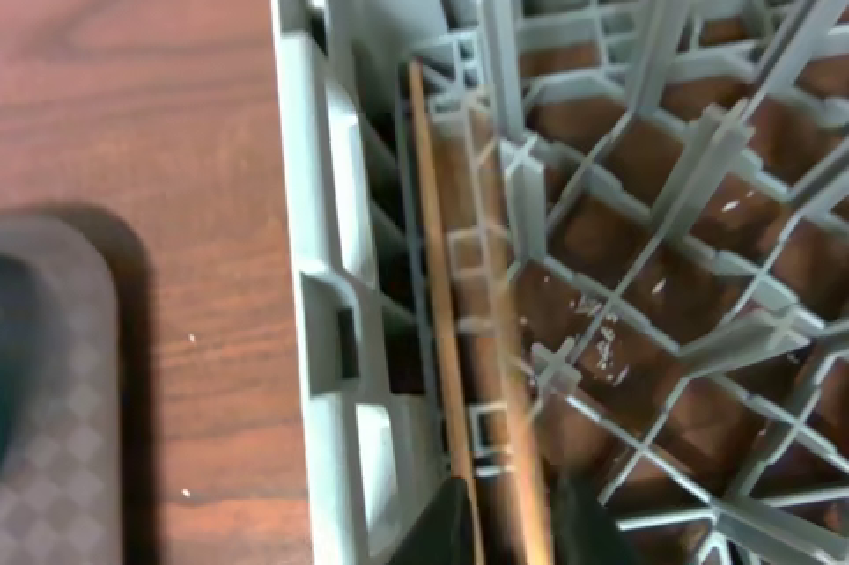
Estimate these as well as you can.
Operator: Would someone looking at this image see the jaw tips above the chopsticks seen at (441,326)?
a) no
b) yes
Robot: a) no
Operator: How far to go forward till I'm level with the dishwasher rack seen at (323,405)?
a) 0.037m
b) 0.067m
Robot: a) 0.037m
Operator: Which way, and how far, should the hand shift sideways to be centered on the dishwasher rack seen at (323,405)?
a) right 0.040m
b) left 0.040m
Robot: b) left 0.040m
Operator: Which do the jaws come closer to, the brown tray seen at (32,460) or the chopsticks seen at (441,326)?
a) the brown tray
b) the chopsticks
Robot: b) the chopsticks
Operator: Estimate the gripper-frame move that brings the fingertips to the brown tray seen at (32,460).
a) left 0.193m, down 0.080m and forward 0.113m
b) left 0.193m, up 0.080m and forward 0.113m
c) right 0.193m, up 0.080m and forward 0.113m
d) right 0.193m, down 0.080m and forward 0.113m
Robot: a) left 0.193m, down 0.080m and forward 0.113m
